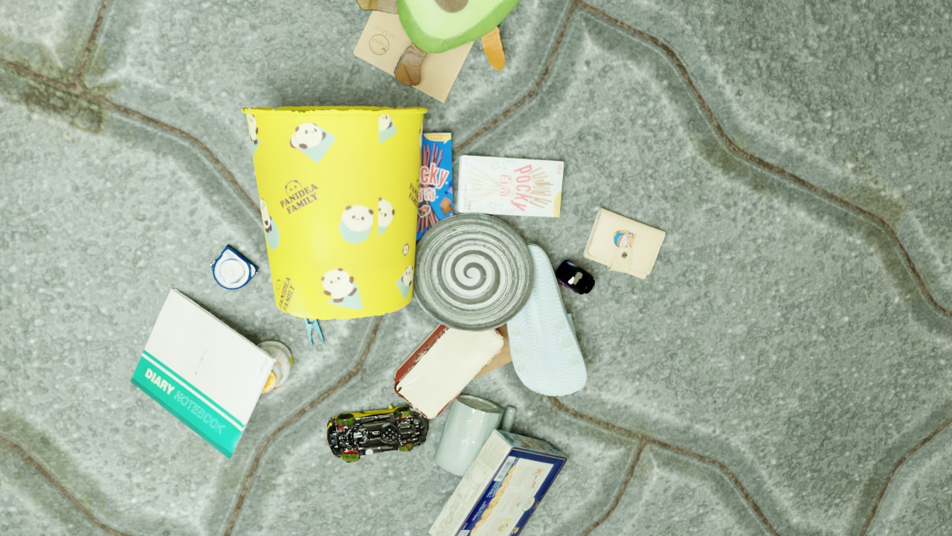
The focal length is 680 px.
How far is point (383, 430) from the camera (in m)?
1.014
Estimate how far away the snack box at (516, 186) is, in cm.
102.1
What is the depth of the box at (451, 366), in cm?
100.6
